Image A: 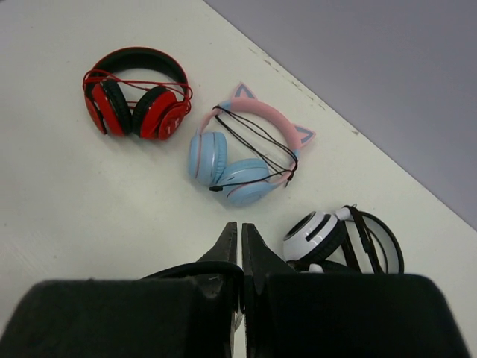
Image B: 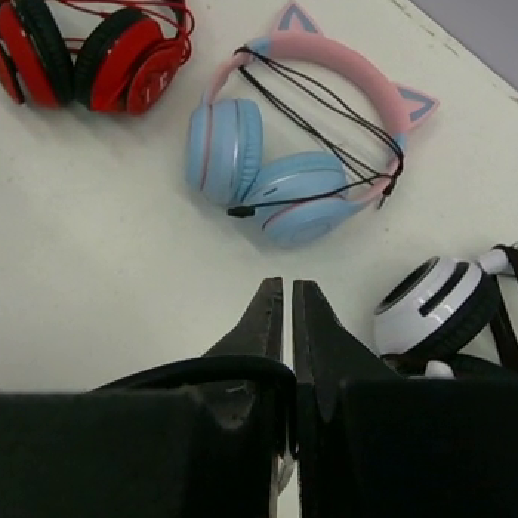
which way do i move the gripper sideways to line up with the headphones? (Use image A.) Left.
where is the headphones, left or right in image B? Left.
